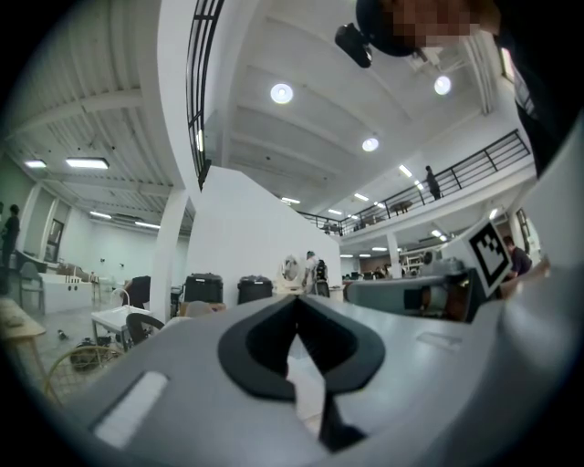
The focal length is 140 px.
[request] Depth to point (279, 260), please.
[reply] Point (279, 260) sits about 317.3cm away.
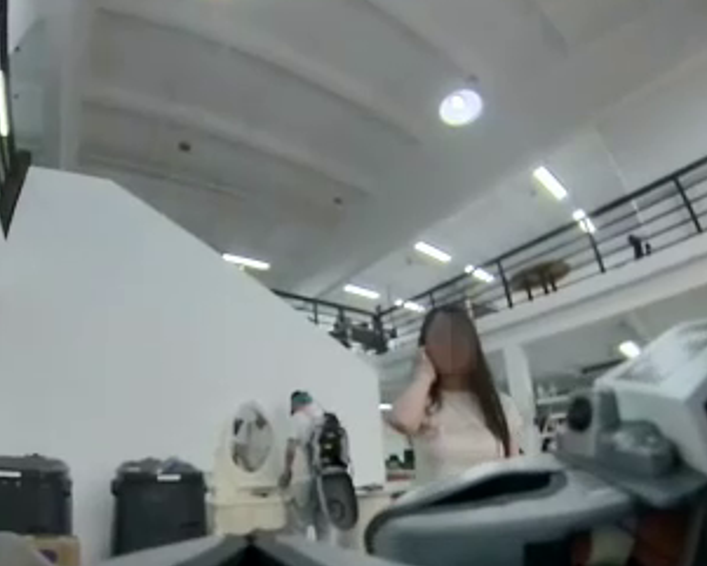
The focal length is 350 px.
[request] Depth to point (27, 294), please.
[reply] Point (27, 294) sits about 198.4cm away.
